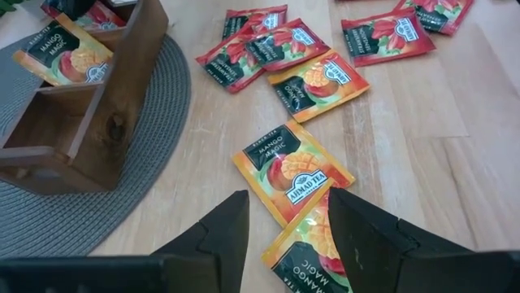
If the red sachet seen at (x=387, y=37) were picked up and set down at the orange mango tea sachet seen at (x=286, y=165), which way would it have moved across the image: left or right?
Answer: left
right or left: where does the brown three-compartment tray seen at (x=38, y=167) have to go to get to the orange mango tea sachet seen at (x=286, y=165)?
Answer: right
Is the orange mango tea sachet seen at (x=286, y=165) too wide to fit between gripper fingers that open to 1 inch?
Answer: yes
Toward the brown three-compartment tray seen at (x=38, y=167) in the image: is the red sachet seen at (x=387, y=37) moved up or down?
Answer: down
To get to the orange mango tea sachet seen at (x=286, y=165), does the red sachet seen at (x=387, y=37) need to travel up or down in the frame?
Answer: down
